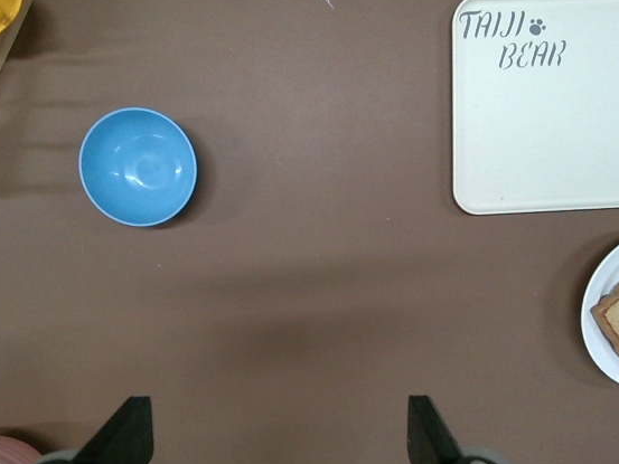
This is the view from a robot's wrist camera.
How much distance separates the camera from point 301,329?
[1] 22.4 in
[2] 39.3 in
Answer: 1
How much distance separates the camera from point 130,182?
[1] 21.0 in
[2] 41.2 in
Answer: 1
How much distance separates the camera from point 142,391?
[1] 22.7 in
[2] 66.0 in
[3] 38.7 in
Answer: 1
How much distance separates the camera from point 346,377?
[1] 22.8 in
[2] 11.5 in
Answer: 1
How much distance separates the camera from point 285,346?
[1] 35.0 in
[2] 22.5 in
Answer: 2
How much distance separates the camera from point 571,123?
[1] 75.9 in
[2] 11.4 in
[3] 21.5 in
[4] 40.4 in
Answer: 3
